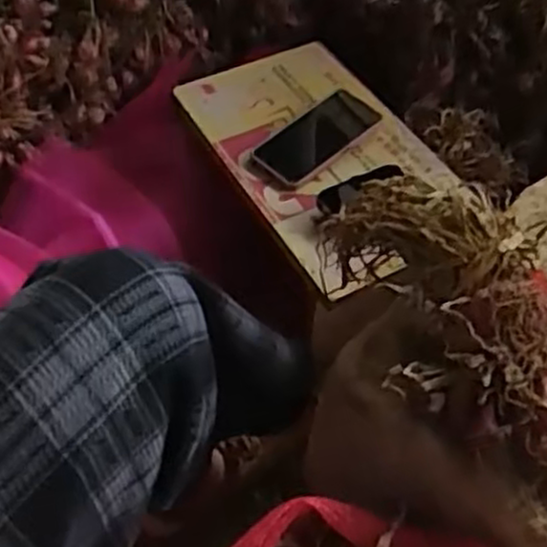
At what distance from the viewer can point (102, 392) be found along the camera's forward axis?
0.380 m

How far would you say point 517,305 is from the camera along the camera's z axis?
1.616ft

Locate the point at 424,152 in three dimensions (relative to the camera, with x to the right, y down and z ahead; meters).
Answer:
(0.184, -0.149, 0.932)

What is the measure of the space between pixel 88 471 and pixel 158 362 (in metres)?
0.066

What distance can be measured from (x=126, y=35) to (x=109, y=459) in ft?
2.524

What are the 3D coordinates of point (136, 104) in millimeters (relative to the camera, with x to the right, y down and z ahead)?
(-187, -230, 1011)

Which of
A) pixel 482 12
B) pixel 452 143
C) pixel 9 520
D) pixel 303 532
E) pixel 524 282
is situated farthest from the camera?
pixel 482 12

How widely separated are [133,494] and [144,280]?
0.121 meters

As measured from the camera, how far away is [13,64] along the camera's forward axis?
0.942m

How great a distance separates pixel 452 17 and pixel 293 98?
0.273 m

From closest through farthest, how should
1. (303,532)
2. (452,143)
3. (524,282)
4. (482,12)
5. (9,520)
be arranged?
(9,520) < (524,282) < (303,532) < (452,143) < (482,12)

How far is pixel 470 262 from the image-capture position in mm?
547

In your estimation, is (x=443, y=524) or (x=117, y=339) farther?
(x=443, y=524)

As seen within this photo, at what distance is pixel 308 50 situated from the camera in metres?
1.051

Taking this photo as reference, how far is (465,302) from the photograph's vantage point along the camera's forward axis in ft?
1.723

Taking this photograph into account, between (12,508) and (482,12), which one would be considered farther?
(482,12)

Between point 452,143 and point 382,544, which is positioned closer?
point 382,544

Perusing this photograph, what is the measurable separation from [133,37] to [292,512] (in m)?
0.729

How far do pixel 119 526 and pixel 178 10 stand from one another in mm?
843

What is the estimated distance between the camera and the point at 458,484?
1.815 feet

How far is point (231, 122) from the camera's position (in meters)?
0.944

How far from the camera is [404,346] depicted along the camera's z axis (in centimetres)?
59.4

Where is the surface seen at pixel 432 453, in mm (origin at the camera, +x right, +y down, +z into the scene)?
(117, 133, 563)
